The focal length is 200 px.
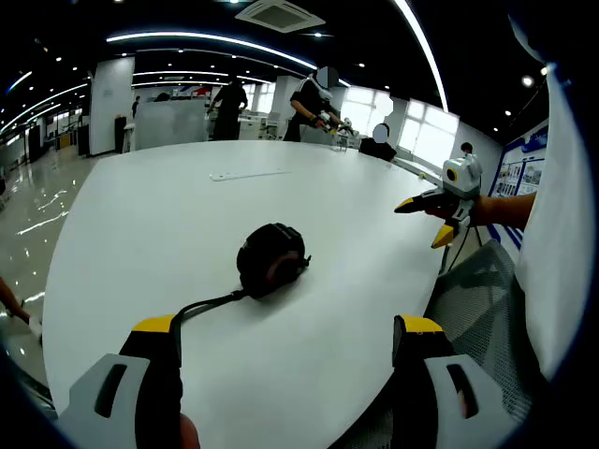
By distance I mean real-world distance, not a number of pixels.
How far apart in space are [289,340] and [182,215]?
1.013ft

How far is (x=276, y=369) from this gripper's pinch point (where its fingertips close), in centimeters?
10.2

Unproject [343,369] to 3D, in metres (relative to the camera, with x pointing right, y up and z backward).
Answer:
(0.052, -0.158, -0.172)

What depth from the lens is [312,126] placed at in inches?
58.77

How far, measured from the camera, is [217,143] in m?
0.96

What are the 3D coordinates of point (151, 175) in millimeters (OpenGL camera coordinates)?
(-453, 162, -483)

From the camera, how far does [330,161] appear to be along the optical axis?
1.04 meters

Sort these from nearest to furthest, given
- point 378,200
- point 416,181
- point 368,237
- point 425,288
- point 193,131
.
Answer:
point 425,288 → point 368,237 → point 378,200 → point 193,131 → point 416,181

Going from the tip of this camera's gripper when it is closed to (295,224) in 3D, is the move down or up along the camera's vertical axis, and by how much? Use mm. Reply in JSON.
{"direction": "up", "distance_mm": 65}

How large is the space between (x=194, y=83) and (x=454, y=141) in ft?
25.23

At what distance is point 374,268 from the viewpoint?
0.34 metres

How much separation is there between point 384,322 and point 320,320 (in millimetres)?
95

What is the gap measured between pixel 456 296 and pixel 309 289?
292 mm

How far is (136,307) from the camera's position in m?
0.17

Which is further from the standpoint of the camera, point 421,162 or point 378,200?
point 421,162

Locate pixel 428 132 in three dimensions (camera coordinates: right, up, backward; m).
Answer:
(3.526, 2.522, -3.948)

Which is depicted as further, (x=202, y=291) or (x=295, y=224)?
(x=295, y=224)

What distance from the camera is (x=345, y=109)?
17.213ft

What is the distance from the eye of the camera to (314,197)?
0.55 m

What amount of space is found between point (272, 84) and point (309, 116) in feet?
17.31

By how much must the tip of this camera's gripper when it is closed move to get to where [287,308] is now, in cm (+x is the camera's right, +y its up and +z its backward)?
(-1.4, -4.4, -11.9)

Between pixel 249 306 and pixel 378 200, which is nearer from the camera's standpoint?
pixel 249 306

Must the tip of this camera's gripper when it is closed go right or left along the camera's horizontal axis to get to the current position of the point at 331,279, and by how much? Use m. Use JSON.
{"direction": "right", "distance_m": 0.052}

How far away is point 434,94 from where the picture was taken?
10.527 feet

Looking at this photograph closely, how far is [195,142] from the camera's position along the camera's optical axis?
3.135 ft

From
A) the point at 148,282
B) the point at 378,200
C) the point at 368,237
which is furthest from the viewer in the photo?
the point at 378,200

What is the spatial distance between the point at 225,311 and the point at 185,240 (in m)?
0.15
